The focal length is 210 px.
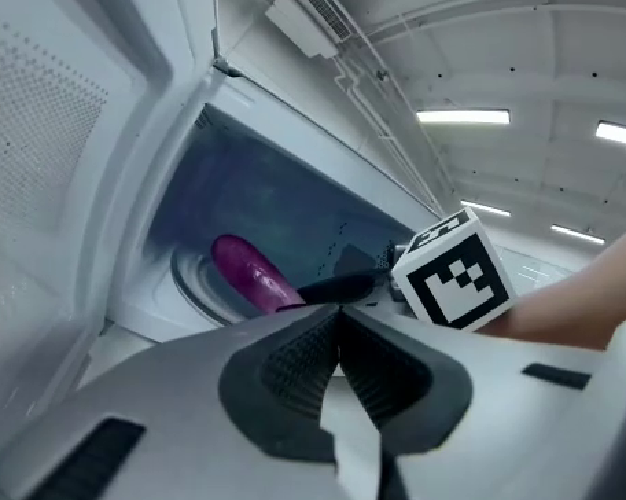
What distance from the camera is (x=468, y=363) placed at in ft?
0.157

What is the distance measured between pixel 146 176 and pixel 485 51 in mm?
3242

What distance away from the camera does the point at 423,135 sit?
3142mm

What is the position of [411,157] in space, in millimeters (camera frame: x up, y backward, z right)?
(1847, -3620, 1987)

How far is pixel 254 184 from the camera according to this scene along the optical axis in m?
0.392

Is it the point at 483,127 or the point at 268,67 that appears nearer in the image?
the point at 268,67

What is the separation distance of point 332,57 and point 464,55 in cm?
173.3

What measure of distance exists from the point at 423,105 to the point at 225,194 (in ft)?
12.724

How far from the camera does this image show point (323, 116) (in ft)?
8.975

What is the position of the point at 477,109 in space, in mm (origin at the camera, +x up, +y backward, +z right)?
(1515, -1540, 1826)

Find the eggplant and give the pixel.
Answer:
(249, 271)

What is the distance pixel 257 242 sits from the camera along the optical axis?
43.1 cm

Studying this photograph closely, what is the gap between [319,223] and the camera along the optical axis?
1.446 feet

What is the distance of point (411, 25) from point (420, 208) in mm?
2838

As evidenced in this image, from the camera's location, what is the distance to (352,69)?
207.9 cm

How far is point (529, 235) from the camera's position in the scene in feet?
11.194

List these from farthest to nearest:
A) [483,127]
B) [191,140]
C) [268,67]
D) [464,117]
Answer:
[483,127] → [268,67] → [464,117] → [191,140]

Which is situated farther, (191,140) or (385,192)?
(385,192)
